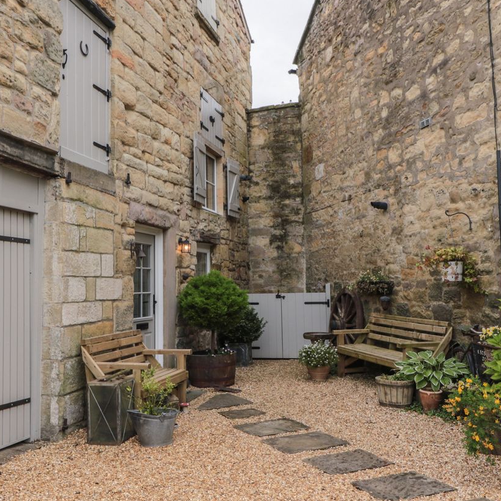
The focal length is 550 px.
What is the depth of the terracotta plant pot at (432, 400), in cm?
560.5
